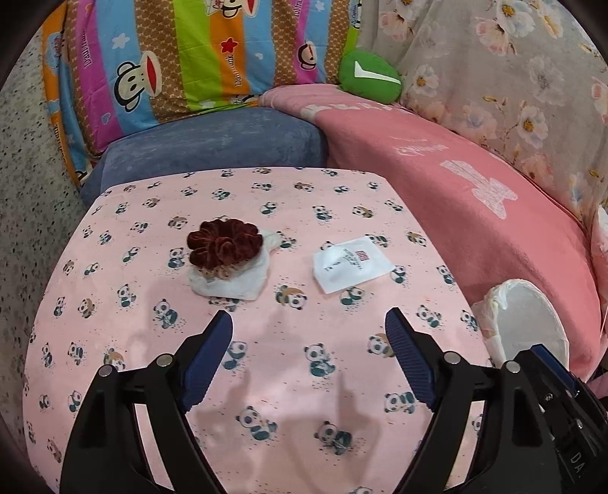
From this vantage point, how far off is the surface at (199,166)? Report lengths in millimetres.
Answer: 515 millimetres
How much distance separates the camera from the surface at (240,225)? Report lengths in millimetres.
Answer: 264 millimetres
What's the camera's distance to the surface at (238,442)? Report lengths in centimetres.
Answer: 14.5 centimetres
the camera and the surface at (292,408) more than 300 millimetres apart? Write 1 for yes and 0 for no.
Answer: 0
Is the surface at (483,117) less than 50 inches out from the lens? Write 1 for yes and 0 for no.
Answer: 1
